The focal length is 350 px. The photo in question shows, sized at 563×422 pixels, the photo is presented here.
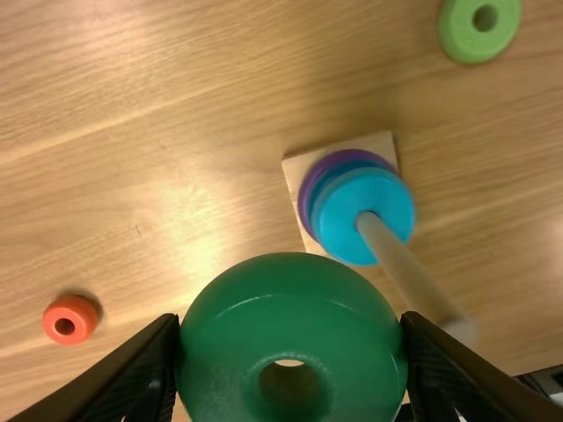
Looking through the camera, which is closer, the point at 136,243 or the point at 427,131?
the point at 427,131

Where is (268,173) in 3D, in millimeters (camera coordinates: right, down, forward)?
(-13, -29, 279)

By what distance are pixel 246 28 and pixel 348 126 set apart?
10.4 cm

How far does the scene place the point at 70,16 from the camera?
0.796 ft

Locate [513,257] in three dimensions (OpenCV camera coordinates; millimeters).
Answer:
(205, 43, 306)

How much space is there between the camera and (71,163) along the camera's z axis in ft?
0.90

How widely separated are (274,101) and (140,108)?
0.10 meters

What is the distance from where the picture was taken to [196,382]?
0.08m

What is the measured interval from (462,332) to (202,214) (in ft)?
0.73

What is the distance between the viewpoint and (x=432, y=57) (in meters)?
0.26

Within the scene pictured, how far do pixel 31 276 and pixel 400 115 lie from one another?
0.34 m

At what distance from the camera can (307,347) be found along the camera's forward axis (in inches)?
3.16

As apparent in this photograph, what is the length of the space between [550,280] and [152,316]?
0.37 meters

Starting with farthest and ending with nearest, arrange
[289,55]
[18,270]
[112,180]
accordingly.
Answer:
[18,270], [112,180], [289,55]

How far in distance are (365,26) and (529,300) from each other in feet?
0.94

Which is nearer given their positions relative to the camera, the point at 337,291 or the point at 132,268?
the point at 337,291

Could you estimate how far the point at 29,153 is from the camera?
0.888 feet

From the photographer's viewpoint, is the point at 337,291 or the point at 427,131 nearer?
the point at 337,291

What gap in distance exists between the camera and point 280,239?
296 millimetres

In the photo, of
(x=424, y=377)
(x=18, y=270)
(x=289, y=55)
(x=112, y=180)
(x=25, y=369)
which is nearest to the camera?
(x=424, y=377)

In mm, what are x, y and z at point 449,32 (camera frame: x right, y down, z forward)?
(113, -122, 235)

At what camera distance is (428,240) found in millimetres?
299

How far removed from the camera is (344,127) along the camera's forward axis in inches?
10.61
